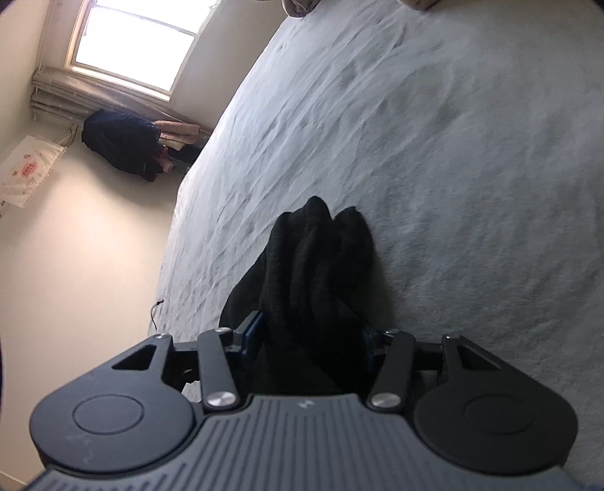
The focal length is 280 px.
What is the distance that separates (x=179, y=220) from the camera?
1342 millimetres

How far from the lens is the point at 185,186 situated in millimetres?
1614

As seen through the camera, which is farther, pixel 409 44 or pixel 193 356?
pixel 409 44

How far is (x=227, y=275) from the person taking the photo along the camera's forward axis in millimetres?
403

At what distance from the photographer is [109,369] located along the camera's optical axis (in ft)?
0.20

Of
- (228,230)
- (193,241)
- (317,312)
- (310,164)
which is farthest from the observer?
(193,241)

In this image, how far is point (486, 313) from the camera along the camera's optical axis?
0.10 m

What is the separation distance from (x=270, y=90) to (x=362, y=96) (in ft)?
1.41

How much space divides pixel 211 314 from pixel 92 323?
176.1cm

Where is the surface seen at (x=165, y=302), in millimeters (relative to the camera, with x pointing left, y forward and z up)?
(514, 945, -193)

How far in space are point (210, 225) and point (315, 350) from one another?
550mm

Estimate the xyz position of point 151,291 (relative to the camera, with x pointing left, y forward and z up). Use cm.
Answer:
(116.4, 190.2, -31.1)

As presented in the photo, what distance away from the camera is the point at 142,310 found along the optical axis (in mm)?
1793

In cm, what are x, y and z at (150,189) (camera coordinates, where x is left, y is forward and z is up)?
(143.7, 230.9, 57.5)

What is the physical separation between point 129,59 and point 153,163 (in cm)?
110.7

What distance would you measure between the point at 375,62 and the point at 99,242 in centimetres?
229.7

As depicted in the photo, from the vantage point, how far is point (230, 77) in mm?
2034

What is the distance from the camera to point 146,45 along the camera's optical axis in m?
1.72

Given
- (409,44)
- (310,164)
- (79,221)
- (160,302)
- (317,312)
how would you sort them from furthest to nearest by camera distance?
(79,221), (160,302), (310,164), (409,44), (317,312)

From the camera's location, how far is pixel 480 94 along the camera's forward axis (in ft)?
0.40

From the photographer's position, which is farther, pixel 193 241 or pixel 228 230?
pixel 193 241

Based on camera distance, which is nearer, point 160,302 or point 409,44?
point 409,44
